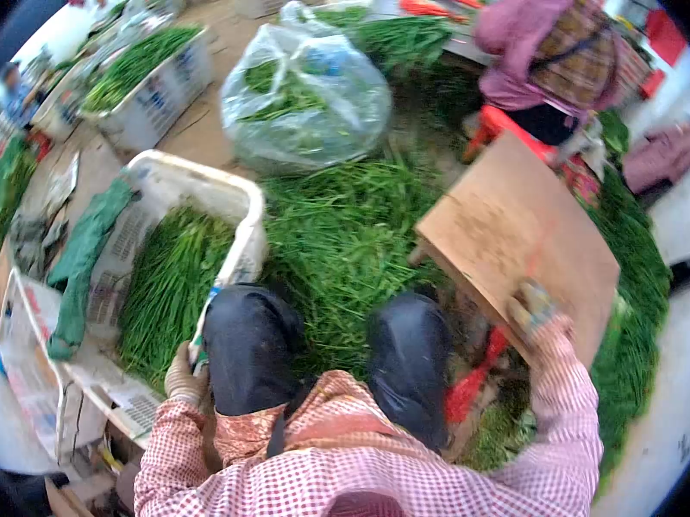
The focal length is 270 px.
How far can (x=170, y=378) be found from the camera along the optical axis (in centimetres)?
39.0

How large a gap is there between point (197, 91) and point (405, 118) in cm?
106.5

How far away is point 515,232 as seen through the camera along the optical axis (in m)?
0.495

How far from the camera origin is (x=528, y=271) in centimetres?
47.8

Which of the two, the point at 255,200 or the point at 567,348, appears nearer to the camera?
the point at 567,348

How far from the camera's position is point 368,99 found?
0.672 m

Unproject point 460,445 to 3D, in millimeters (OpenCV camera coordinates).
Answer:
(402, 651, 684)

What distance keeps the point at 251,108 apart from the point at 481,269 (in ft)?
2.330

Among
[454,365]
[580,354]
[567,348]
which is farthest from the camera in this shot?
[454,365]

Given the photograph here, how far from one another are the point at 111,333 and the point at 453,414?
46.11 inches

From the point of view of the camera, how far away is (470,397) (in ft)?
2.418

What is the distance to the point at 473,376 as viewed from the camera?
0.767 m

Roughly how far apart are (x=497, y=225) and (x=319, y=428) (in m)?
0.505

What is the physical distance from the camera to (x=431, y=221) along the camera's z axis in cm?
47.3

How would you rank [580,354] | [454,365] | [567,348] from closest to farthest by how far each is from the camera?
[567,348]
[580,354]
[454,365]

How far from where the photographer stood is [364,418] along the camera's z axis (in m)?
0.326

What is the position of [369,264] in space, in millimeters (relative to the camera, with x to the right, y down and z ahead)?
(67, 17, 720)

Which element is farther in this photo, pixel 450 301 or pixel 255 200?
pixel 450 301

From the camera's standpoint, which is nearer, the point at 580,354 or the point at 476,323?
the point at 580,354

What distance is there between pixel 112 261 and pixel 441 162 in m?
1.257

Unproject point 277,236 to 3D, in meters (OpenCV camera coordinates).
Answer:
(-0.212, -0.069, 0.817)

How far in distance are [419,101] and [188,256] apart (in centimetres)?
114.2

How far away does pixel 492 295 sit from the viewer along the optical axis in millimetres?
446
